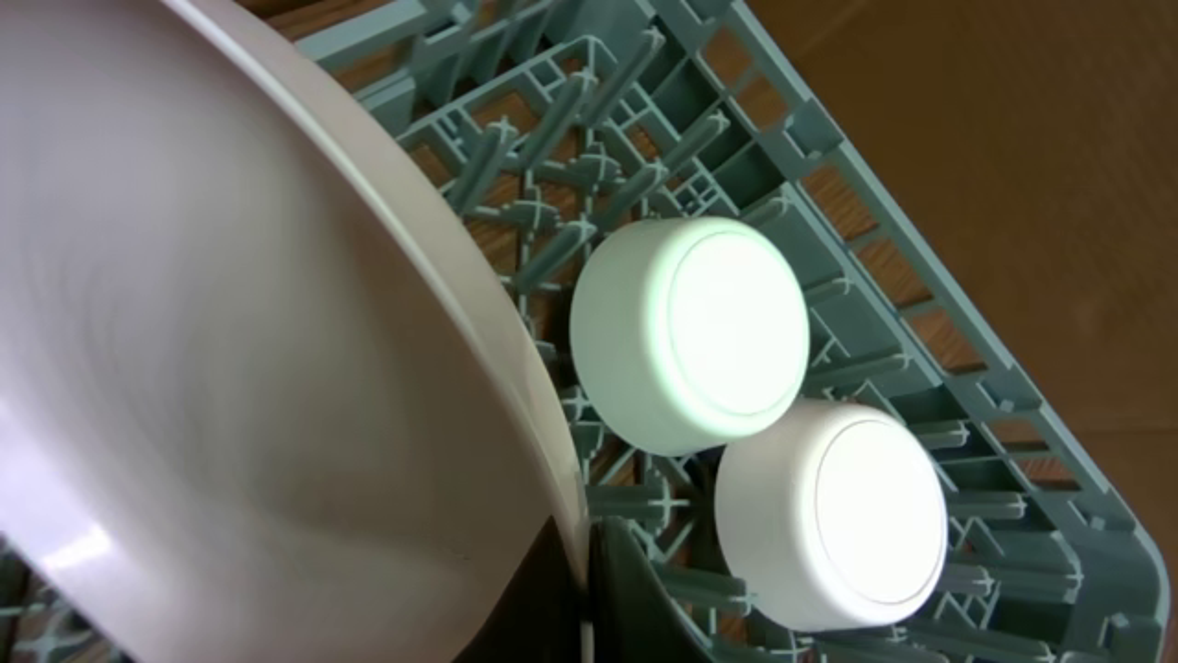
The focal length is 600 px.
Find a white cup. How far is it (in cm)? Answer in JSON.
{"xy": [689, 330], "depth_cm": 24.8}
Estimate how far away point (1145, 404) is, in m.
0.432
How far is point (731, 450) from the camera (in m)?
0.295
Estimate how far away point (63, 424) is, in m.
0.145
